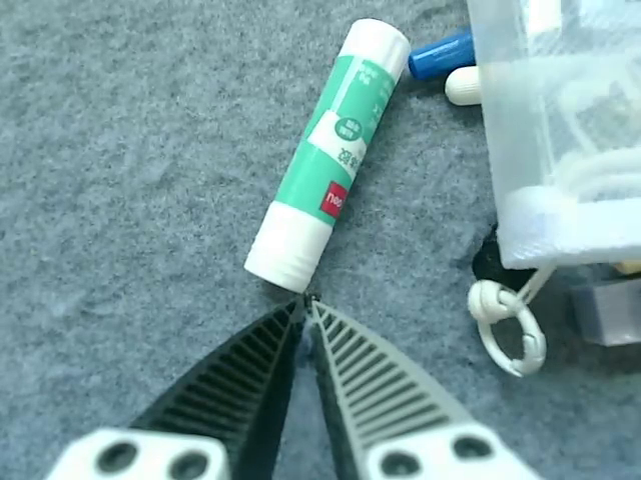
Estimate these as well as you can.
Q1. Point (405, 71) is how far from the camera in cm? Tell me briefly.
A1. The camera depth at point (405, 71) is 14.4 cm.

Q2. How do point (240, 382) and point (185, 23) compare, which is closer to the camera? Use a full sentence.
A2. Looking at point (240, 382) and point (185, 23), the camera sits closer to point (240, 382).

Q3. From the camera's point of view, is the small grey block near (606, 311) more than 9 cm away? Return a boolean.
A3. true

Q4. From the camera, how far is point (107, 241) in cm? Tell me briefly.
A4. The photo places point (107, 241) at a depth of 15.2 cm.

Q5. As seen in the photo, which lies farther from the camera: the pouch near (561, 131) or point (159, 44)? Use a full sentence.
A5. Depth comparison of the pouch near (561, 131) and point (159, 44): the farther is point (159, 44).

Q6. Find the distance between point (240, 382) and the small grey block near (606, 311). Report lengths in cm. Use a full sentence.
A6. The vector from point (240, 382) to the small grey block near (606, 311) has a length of 9.2 cm.

